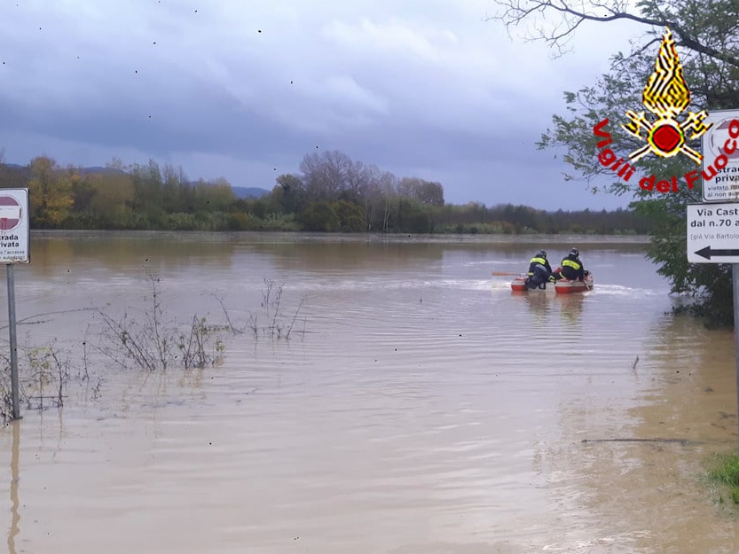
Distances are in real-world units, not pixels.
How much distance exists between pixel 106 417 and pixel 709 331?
1275 cm

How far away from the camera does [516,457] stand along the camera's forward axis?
24.3 feet

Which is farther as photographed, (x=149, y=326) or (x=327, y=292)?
(x=327, y=292)

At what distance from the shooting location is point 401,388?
10.6 meters

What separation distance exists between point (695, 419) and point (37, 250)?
4624 centimetres

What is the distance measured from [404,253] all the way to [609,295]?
28257mm

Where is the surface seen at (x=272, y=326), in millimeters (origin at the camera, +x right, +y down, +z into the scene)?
(-1887, 970, 15858)

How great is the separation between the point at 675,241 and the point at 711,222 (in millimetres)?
11525

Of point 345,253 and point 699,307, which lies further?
point 345,253

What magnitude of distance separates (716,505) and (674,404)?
153 inches

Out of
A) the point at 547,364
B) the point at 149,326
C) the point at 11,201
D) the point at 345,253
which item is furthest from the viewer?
the point at 345,253

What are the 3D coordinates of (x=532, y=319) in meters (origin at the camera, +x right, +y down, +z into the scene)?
(3.91, 1.02, 19.41)

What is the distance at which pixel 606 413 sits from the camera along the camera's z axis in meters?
9.08

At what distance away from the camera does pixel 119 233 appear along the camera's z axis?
73037mm

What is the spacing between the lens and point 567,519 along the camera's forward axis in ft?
19.0

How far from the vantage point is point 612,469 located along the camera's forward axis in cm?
686

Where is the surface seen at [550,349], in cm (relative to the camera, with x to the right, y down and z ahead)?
(320, 128, 1431)

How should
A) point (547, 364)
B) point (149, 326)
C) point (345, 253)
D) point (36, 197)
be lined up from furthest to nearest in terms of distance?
1. point (36, 197)
2. point (345, 253)
3. point (149, 326)
4. point (547, 364)

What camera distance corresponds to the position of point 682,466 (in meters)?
6.84

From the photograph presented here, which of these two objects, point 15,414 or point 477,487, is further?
point 15,414

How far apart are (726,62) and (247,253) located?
40.1 m

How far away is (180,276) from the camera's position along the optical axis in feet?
103

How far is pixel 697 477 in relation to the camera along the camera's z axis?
643 centimetres
